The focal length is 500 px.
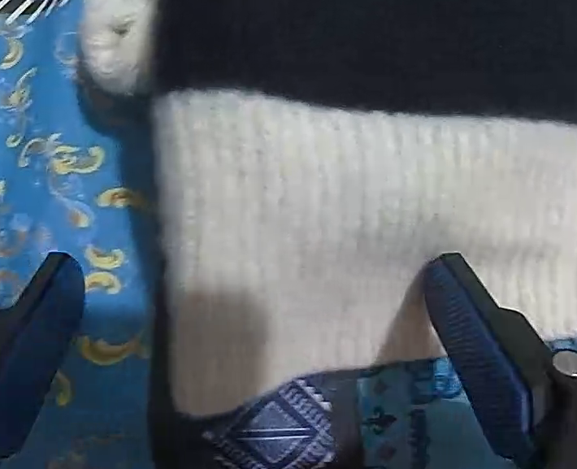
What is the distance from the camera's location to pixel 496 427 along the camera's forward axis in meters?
0.08

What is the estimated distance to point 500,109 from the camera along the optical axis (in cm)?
11.9

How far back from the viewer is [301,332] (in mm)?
117

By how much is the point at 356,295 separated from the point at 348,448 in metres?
0.04

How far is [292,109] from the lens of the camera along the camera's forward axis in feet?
0.34

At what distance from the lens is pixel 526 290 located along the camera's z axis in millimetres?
130

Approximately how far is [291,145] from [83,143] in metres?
0.08

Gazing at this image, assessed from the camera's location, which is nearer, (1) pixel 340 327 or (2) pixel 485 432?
(2) pixel 485 432

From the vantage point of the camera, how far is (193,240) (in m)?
0.10

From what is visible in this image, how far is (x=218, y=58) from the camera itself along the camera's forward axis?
0.324 feet

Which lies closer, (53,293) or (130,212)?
(53,293)

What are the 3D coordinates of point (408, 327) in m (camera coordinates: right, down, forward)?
(0.030, 0.025, 0.124)

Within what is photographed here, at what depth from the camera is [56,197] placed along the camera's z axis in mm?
138

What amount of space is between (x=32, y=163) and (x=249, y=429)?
0.10 meters

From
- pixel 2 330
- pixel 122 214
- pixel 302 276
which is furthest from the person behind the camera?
pixel 122 214

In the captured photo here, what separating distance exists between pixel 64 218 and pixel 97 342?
38mm

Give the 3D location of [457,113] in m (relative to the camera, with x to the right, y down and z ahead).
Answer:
(0.042, -0.028, 0.115)

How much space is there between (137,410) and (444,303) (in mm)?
79

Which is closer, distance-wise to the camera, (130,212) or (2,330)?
(2,330)

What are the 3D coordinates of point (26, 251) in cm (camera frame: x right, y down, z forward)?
(-7.6, 0.8, 13.3)

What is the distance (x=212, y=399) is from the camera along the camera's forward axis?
11.5cm

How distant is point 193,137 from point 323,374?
0.217ft

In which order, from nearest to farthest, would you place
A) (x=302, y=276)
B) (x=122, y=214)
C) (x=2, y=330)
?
(x=2, y=330), (x=302, y=276), (x=122, y=214)
